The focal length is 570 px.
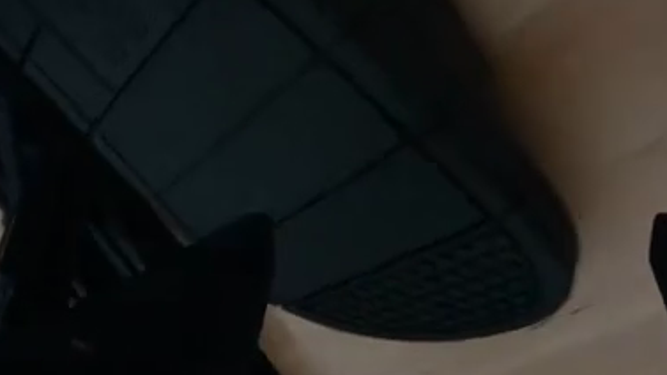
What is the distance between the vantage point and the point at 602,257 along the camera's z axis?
0.541ft

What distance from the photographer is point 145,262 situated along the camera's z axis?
10.43 inches

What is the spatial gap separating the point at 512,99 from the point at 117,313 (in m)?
0.12

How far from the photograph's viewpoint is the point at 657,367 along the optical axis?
0.17m

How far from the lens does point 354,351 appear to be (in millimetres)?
240

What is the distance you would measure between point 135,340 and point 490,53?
4.92 inches

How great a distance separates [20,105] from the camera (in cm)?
26.4

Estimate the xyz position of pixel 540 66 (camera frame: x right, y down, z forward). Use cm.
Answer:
(5.8, -3.4, 15.2)

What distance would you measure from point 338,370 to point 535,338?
9.2cm

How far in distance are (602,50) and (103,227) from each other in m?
0.22

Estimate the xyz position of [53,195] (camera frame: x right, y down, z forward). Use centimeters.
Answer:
(-11.3, 0.3, 25.1)

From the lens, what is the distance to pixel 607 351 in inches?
6.97

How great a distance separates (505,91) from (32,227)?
7.46 inches

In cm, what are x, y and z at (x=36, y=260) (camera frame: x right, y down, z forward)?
(-11.2, 2.7, 23.7)

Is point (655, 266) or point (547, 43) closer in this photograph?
point (655, 266)

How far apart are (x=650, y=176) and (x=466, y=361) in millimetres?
100

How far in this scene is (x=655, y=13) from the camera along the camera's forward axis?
0.429 ft

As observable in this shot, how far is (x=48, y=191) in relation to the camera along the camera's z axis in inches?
9.87

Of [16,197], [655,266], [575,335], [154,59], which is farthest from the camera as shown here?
[16,197]

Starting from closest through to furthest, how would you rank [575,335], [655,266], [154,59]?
[655,266]
[154,59]
[575,335]

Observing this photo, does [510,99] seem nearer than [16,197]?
Yes

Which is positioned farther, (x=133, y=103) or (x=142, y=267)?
(x=142, y=267)

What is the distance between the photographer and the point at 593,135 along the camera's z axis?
15.2 cm
